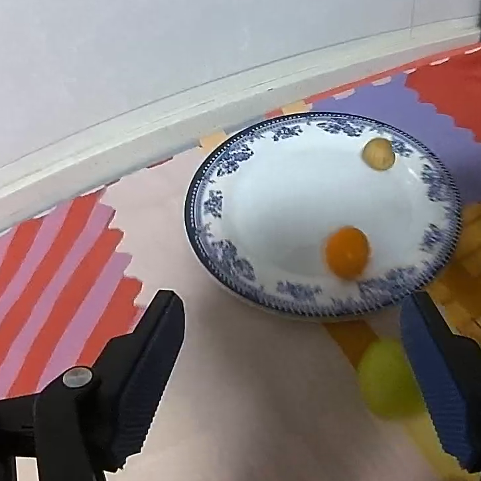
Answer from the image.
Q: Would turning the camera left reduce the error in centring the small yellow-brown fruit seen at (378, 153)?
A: no
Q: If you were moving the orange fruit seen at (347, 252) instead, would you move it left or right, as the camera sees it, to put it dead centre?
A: left
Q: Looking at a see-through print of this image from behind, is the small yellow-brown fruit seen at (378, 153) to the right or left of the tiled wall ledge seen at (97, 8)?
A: left
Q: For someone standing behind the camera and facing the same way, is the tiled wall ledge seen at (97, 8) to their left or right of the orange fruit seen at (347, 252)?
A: left
